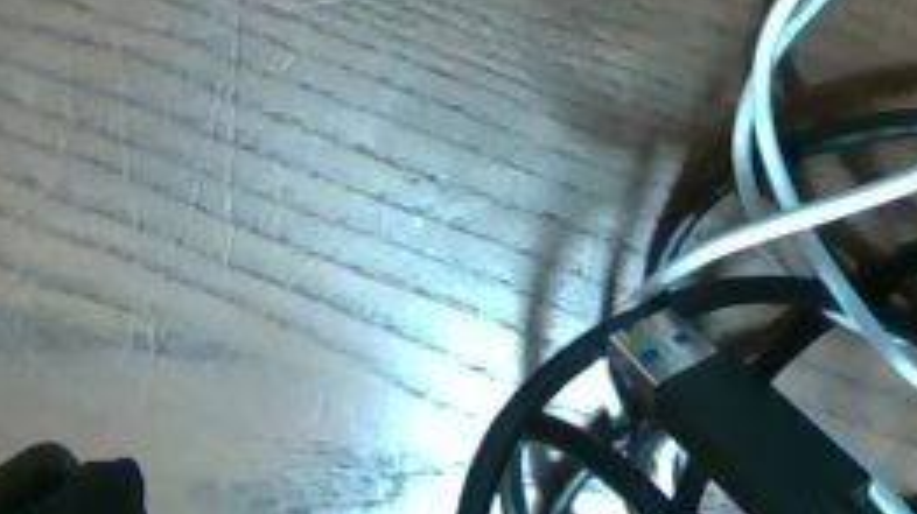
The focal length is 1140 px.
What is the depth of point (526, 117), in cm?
19.4
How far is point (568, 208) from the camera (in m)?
0.20
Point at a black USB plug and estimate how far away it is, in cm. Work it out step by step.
Position in the image: (726, 414)
Opposite edges: (695, 464), (772, 387)
Span in the image = √((772 − 695)² + (464 − 387)²) = 109 px
True span ≈ 1.5 cm
Distance = focal length × true span / span in the image = 1140 × 1.5 / 109 = 15.7 cm
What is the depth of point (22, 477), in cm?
8.5
